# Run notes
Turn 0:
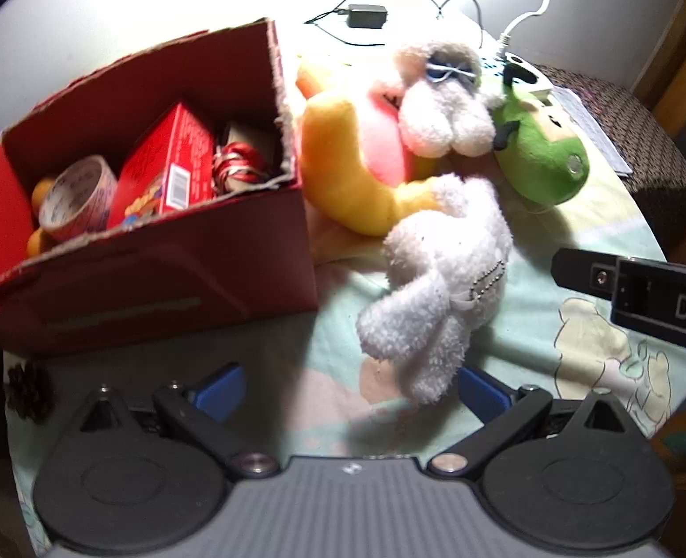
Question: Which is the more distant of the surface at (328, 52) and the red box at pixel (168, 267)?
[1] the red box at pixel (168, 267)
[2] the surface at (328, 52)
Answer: 2

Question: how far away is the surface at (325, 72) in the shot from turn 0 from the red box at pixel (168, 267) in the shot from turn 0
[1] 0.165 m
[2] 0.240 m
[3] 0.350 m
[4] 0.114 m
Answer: 1

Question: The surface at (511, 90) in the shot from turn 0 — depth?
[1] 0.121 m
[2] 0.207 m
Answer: 2

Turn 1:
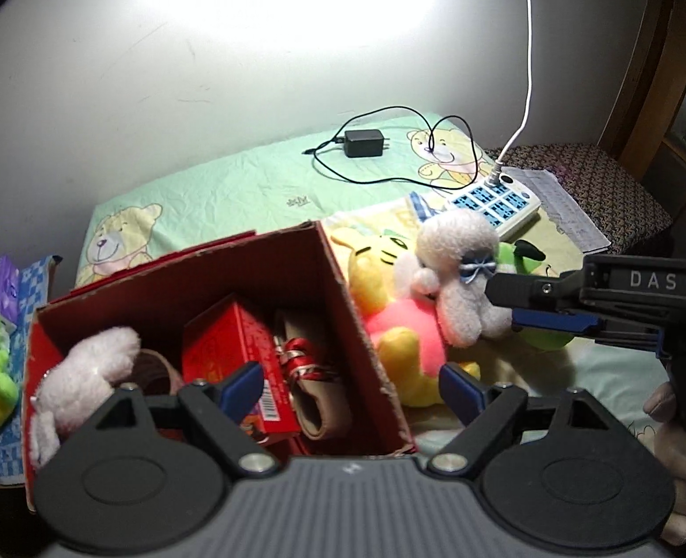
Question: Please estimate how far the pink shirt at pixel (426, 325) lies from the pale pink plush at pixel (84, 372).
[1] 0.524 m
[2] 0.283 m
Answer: 2

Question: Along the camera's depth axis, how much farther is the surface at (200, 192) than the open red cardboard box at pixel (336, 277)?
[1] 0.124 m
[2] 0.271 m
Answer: 2

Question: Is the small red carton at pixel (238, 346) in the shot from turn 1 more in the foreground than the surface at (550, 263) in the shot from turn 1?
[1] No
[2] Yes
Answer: 2

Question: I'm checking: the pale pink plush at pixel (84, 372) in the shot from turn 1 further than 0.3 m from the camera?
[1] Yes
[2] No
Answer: 2

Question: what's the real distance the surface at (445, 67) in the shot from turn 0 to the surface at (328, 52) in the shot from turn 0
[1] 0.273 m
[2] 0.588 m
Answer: 1

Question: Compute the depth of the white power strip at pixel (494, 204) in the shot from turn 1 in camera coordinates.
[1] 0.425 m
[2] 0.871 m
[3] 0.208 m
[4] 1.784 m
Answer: 1

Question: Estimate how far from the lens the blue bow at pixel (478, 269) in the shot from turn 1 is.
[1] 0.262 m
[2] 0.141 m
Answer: 1

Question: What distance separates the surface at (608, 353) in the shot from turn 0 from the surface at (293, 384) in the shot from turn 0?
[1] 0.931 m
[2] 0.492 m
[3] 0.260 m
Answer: 3

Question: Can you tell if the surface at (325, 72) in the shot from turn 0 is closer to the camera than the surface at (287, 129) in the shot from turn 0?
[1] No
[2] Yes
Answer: 1

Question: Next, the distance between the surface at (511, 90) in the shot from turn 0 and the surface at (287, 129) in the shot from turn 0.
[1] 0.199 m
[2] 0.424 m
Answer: 1

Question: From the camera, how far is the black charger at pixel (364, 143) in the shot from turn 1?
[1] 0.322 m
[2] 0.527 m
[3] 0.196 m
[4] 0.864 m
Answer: 2

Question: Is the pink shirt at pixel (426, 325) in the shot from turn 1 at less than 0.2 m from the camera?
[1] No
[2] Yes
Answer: 1

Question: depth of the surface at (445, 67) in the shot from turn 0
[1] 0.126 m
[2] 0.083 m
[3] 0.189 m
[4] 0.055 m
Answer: 3

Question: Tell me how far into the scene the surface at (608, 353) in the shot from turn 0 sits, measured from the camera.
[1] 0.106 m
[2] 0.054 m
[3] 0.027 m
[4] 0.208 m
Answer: 4

